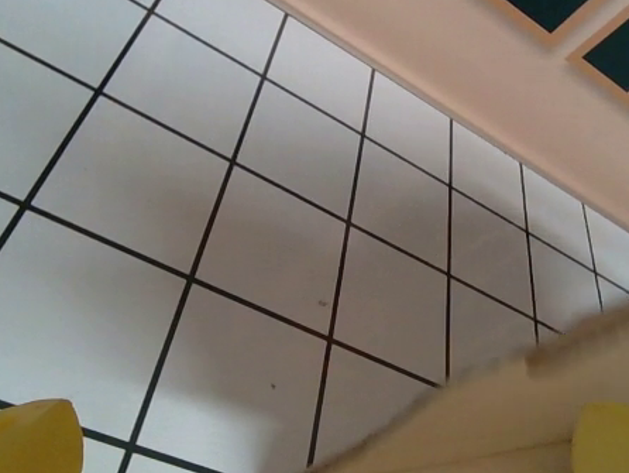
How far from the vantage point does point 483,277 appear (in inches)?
18.93

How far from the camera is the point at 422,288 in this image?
17.16 inches

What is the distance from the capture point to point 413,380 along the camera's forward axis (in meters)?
0.39

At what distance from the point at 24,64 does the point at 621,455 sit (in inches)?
14.72

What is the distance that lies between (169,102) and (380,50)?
26.0 cm

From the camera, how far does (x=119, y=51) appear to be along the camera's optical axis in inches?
15.34

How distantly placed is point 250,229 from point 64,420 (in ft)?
0.94

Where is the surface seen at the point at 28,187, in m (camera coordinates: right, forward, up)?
(-0.159, 0.310, 0.028)

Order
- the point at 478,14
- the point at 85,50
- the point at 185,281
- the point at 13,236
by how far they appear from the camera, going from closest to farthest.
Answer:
the point at 13,236 < the point at 185,281 < the point at 85,50 < the point at 478,14

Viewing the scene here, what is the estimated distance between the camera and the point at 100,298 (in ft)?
0.99

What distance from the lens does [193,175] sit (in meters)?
0.37

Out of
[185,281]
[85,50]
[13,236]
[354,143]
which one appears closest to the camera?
[13,236]

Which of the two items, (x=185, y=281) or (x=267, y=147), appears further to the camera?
(x=267, y=147)

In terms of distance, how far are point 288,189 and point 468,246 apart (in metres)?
0.18

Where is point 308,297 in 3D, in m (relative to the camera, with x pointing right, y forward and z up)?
(-0.004, 0.374, -0.040)

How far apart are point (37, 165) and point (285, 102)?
204mm

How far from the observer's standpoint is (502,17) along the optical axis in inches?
20.70

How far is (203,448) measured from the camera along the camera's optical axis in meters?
0.29

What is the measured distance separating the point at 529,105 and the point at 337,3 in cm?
23.3

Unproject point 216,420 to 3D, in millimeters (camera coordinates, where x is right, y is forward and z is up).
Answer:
(-53, 304, -99)

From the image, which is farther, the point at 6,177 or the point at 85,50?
the point at 85,50

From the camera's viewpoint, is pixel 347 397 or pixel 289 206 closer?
pixel 347 397

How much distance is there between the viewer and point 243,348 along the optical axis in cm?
33.2
